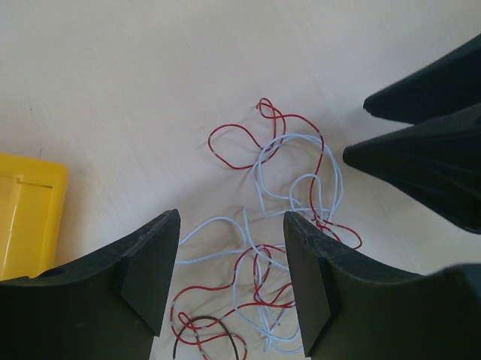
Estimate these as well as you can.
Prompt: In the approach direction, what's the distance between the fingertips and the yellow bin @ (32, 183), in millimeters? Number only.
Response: 27

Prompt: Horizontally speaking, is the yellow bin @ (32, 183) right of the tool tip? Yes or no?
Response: no

